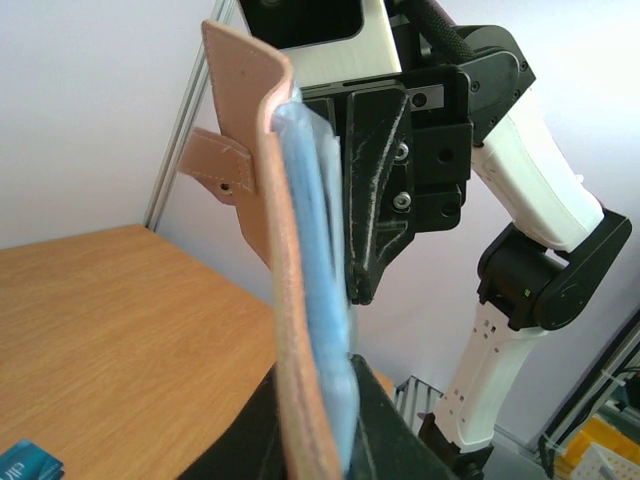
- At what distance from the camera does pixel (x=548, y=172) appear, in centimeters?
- 31.5 cm
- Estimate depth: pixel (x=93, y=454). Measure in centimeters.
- 42.9 cm
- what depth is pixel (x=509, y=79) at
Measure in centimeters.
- 24.1 cm
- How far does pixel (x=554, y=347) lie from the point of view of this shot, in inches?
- 29.6 in
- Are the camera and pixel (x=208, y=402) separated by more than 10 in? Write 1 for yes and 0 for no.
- 1
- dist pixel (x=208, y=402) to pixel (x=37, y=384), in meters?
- 0.213 m
